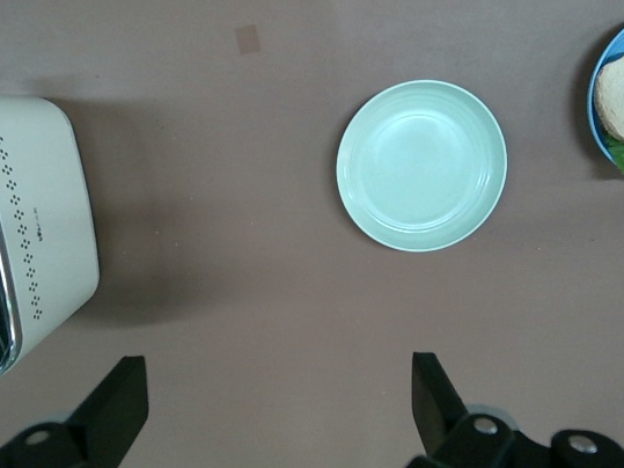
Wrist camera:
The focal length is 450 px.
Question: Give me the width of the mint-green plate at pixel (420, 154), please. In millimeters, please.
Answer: ~199 mm

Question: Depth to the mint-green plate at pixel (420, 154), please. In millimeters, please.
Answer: ~529 mm

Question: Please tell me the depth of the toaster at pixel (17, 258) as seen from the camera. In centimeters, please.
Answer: ~37.6 cm

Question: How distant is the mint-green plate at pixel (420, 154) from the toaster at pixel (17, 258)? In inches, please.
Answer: ~16.5 in

